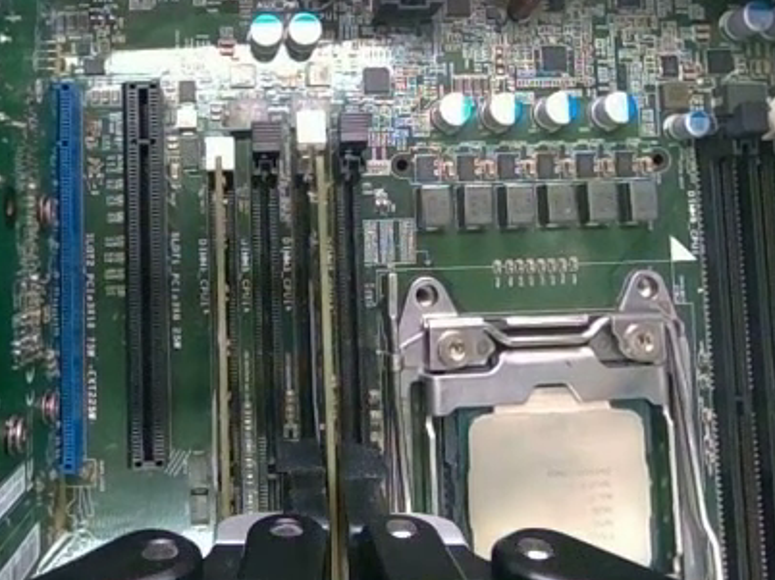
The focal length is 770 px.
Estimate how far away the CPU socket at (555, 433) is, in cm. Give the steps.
Real span ≈ 7.6 cm
Endpoints: (387, 438), (698, 430)
Span in the image = √((698 − 387)² + (438 − 430)²) = 311 px
Depth = focal length × real span ÷ span in the image = 770 × 7.6 ÷ 311 = 18.8 cm
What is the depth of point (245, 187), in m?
0.186
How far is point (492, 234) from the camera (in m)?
0.190
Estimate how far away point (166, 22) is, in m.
0.191
